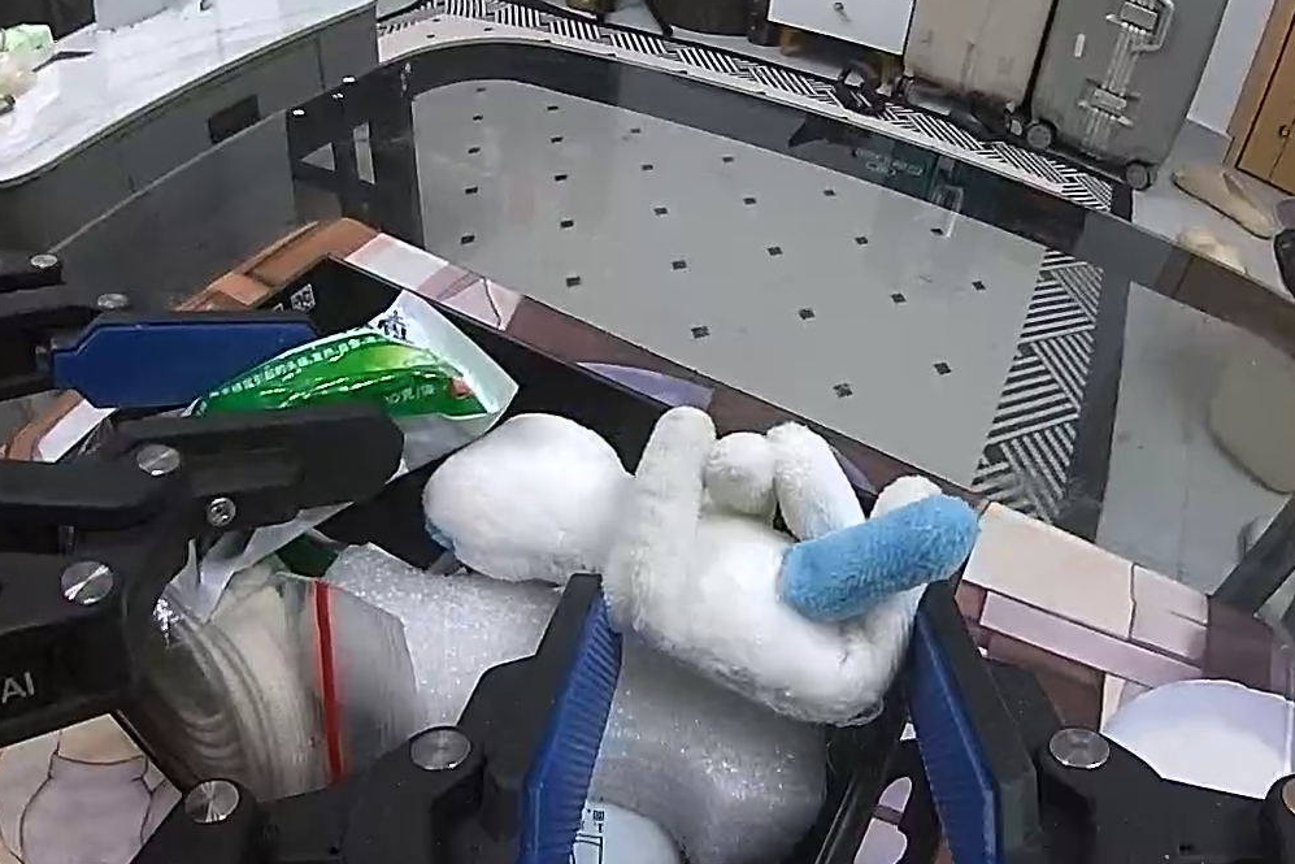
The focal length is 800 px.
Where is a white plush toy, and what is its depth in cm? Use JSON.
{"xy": [798, 620], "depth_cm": 11.4}
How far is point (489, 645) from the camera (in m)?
0.127
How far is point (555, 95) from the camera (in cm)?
52.4
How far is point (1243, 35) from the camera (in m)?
1.662
